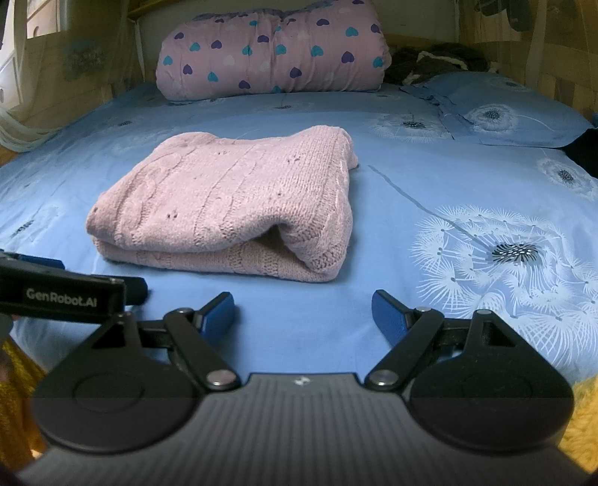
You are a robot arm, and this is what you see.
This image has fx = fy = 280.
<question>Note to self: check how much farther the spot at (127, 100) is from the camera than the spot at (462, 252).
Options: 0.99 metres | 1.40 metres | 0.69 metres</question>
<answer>0.99 metres</answer>
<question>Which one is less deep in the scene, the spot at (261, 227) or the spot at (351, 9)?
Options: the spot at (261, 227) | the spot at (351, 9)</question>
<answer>the spot at (261, 227)</answer>
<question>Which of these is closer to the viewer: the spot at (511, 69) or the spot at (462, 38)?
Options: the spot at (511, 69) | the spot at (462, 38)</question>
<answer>the spot at (511, 69)</answer>
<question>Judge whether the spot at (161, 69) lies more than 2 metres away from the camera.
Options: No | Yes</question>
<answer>No</answer>
